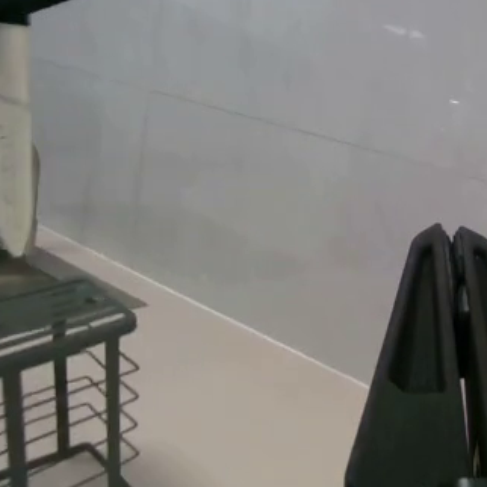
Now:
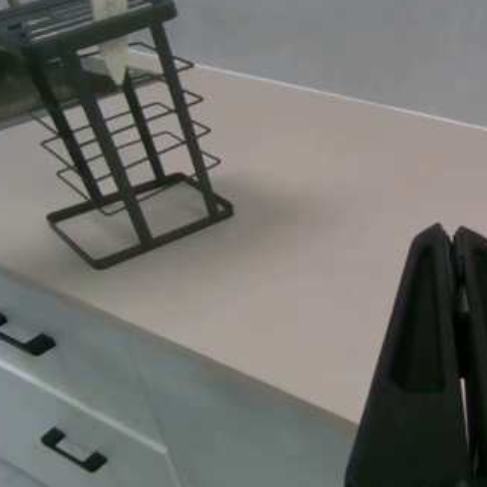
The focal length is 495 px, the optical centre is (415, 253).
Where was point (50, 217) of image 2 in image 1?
out of view
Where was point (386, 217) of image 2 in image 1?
out of view
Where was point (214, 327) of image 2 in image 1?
out of view
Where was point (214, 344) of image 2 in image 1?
out of view
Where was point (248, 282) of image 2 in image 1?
out of view
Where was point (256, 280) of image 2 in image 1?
out of view
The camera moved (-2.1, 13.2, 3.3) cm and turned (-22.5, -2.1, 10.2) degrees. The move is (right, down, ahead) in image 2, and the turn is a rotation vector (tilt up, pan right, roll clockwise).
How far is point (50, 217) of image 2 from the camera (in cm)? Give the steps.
Same point in image 1: out of view, so can't triangulate
Depth ≈ 46.7 cm
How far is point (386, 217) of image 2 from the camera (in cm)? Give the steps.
Same point in image 1: out of view, so can't triangulate
Depth ≈ 50.3 cm
